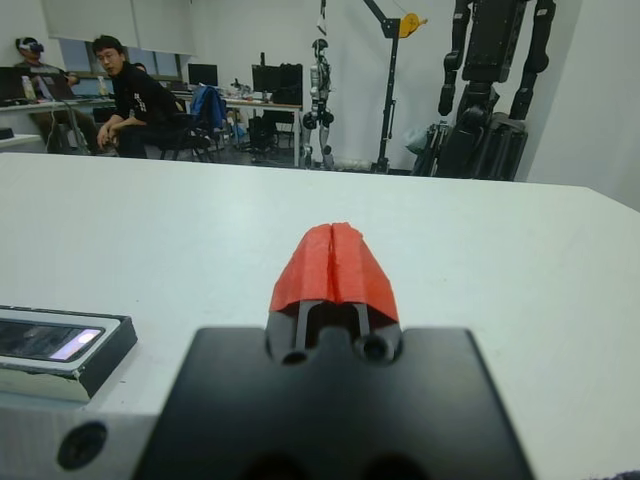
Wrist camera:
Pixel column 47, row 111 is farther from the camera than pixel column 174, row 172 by 158.1 cm.
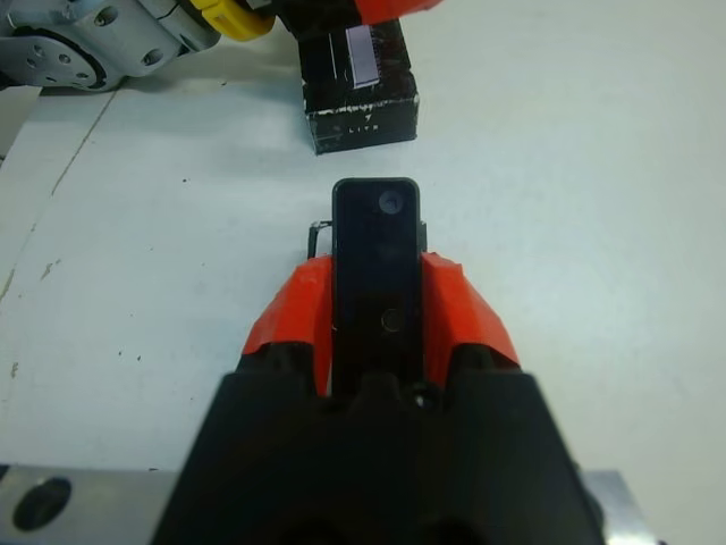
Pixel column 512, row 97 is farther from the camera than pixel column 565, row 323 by 4.3 cm.
